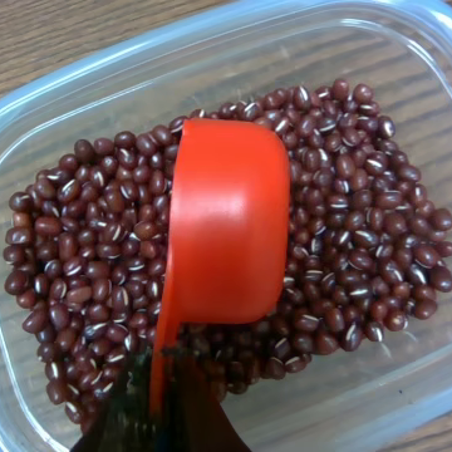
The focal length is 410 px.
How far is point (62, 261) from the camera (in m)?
0.131
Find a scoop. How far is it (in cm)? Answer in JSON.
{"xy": [229, 206], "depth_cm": 9.8}
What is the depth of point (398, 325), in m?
0.125
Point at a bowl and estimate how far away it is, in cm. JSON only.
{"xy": [251, 48], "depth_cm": 19.2}
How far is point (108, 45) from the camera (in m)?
0.197
